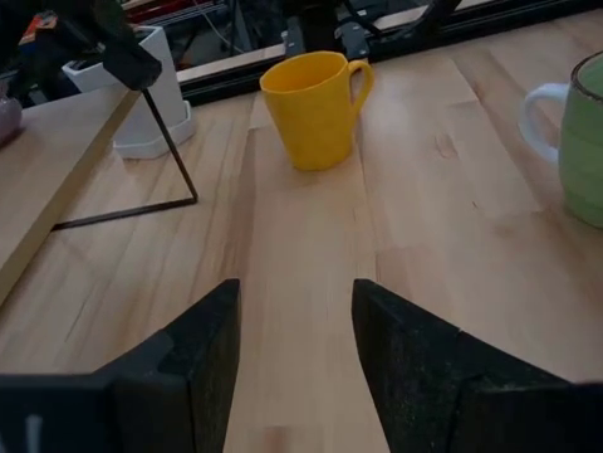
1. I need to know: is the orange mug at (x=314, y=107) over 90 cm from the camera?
no
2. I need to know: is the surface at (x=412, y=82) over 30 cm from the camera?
yes
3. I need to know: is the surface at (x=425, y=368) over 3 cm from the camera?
yes
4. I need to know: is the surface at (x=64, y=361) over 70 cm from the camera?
no
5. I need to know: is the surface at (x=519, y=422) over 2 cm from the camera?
yes
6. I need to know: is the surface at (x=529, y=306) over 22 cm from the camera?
yes
